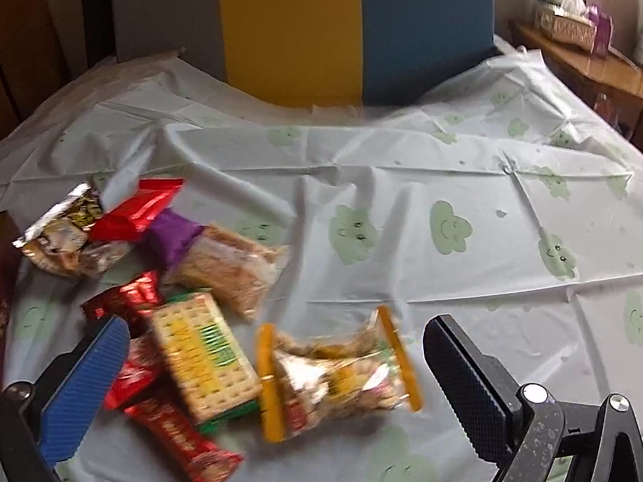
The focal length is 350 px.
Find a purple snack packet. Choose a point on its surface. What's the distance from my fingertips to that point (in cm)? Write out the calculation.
Where the fingertips would meet: at (278, 310), depth ≈ 12.9 cm
Purple snack packet: at (171, 232), depth ≈ 29.5 cm
Forward = object depth - fingertip depth = 29.5 - 12.9 = 16.6 cm
Right of the fingertips ≈ -9.1 cm
Down from the fingertips ≈ -1.9 cm
Straight-line distance = sqrt(forward^2 + right^2 + down^2) = sqrt(16.6^2 + (-9.1)^2 + (-1.9)^2) = 19.0 cm
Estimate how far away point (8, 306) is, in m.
0.266
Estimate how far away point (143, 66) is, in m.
0.789
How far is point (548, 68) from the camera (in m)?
0.654
